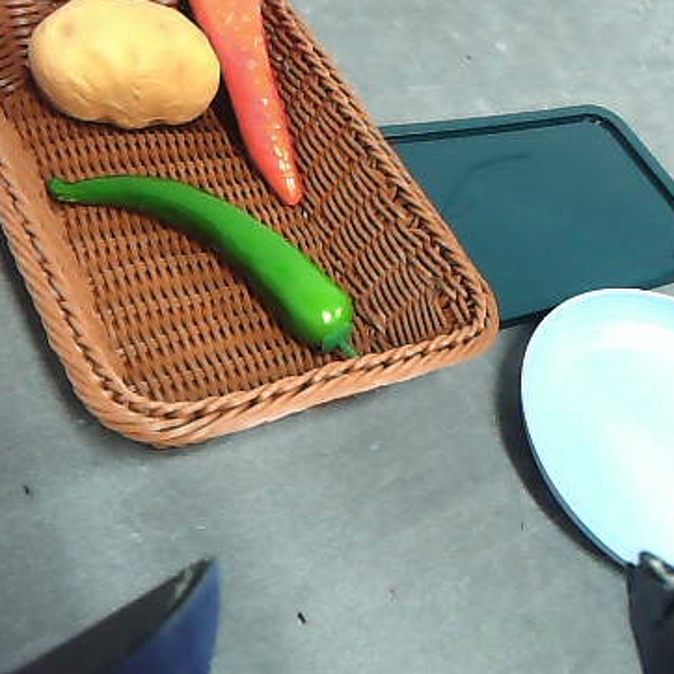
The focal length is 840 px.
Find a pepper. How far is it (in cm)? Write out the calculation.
Pixel: (254, 248)
Edge pixels: (102, 177), (353, 323)
Size in the image = √((353 - 102)² + (323 - 177)²) = 290 px
Real size ≈ 14.5 cm
Depth = focal length × real size / size in the image = 840 × 14.5 / 290 = 42.0 cm
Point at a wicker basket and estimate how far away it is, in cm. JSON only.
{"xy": [118, 380], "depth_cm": 31.1}
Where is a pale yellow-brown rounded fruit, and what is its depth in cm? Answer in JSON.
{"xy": [125, 60], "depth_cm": 41.8}
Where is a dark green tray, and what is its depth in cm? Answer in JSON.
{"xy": [553, 205], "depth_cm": 56.5}
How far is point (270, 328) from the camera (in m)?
0.420
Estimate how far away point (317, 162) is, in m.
0.465
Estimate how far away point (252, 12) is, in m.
0.459
